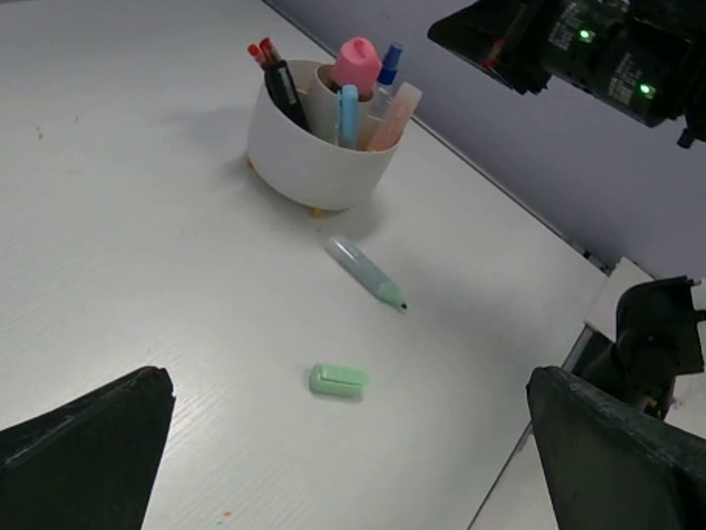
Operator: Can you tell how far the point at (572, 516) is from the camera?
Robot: 0.12 m
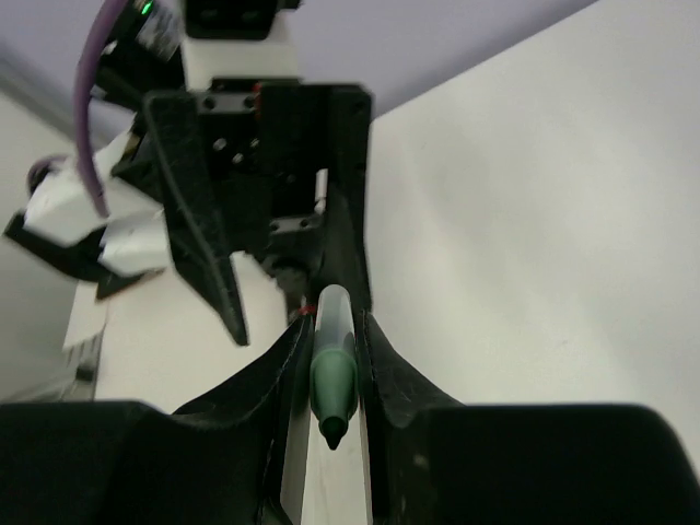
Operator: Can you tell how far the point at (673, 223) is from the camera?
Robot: 0.41 m
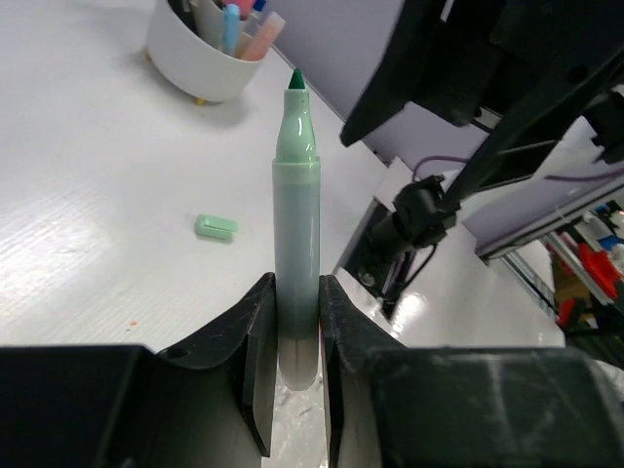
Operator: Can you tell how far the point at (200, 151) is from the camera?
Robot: 0.49 m
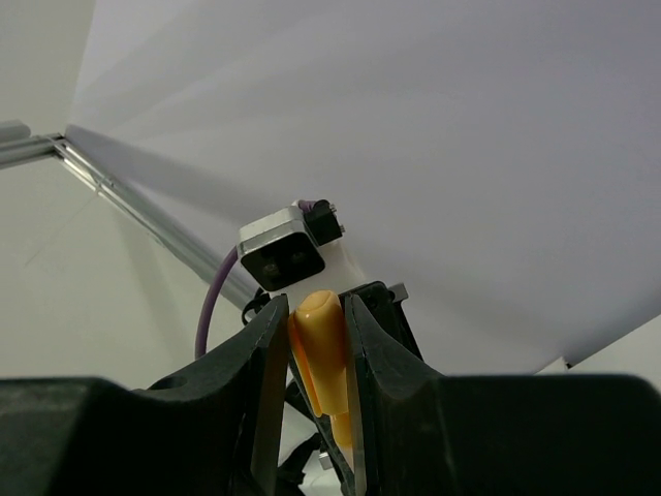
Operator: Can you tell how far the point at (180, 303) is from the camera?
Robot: 0.81 m
